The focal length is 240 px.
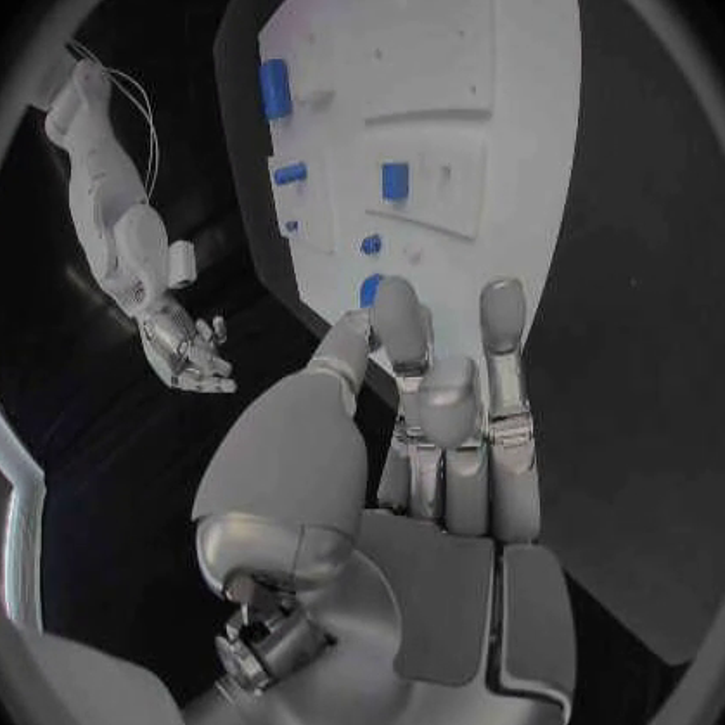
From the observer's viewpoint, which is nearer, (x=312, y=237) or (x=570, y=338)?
(x=570, y=338)

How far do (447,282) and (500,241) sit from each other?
56 millimetres

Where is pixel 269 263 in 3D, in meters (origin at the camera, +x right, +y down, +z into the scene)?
(-0.227, -0.194, 0.537)

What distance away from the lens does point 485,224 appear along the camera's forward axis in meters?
0.136

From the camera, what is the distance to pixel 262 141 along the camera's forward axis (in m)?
0.318

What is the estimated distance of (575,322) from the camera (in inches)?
4.50

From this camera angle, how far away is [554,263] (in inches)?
4.39

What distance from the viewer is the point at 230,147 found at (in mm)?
433

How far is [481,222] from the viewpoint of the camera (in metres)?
0.138

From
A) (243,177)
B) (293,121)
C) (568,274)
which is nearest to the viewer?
(568,274)

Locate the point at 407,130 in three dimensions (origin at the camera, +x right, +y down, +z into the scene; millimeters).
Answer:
(32, -139, 144)

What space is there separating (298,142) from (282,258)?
0.227m

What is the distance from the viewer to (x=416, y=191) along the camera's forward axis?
0.161 m

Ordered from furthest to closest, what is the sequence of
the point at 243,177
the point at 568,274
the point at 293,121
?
the point at 243,177 > the point at 293,121 > the point at 568,274

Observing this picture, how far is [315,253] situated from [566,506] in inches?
15.60

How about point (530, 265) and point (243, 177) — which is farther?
point (243, 177)

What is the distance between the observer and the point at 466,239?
6.02 inches

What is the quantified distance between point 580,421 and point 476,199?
152 millimetres

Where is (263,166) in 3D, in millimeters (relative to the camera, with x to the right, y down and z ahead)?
(-175, -279, 349)

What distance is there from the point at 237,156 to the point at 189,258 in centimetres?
30.4

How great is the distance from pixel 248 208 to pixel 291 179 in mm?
359

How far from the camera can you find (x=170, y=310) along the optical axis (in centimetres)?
26.2

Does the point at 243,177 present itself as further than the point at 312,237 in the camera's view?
Yes
